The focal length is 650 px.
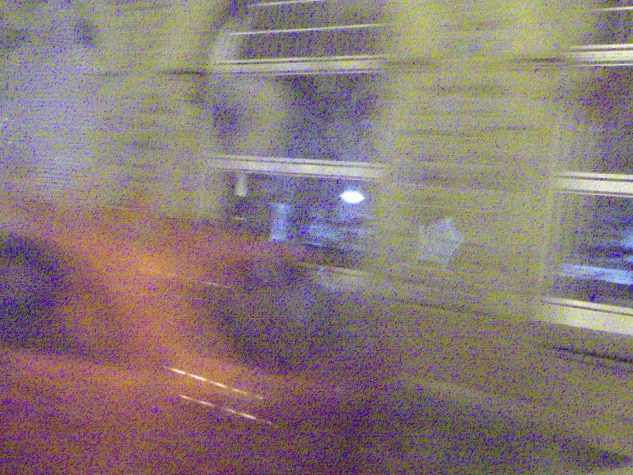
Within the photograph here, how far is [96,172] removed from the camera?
6.86 metres

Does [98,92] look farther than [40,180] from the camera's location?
No

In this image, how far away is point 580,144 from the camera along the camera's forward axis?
17.0 feet

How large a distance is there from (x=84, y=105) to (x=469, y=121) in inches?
177

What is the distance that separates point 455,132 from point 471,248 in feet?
2.92

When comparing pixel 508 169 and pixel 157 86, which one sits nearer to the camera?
pixel 508 169

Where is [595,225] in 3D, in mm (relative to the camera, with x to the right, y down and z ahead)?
(2105, -89, 5172)

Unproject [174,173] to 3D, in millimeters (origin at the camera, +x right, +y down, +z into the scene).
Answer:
(-1436, -624, 6430)

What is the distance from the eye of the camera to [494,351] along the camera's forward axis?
4981mm

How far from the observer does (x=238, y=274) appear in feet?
6.87

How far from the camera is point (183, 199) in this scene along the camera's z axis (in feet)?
21.0

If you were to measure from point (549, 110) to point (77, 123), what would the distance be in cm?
511

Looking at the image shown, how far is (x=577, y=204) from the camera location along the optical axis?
5.22 meters

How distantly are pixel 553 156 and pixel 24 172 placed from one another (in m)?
6.02

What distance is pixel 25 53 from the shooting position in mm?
7829

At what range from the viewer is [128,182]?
6635 mm

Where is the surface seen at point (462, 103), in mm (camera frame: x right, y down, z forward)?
(1130, -999, 5189)

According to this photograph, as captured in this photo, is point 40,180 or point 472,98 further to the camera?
point 40,180

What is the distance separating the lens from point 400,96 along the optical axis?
213 inches

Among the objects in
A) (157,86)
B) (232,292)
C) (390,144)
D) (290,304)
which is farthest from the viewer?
(157,86)

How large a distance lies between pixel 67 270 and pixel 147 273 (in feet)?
0.96

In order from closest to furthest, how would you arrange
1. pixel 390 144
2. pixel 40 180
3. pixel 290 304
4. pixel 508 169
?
pixel 290 304
pixel 508 169
pixel 390 144
pixel 40 180

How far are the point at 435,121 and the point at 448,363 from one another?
6.00 feet
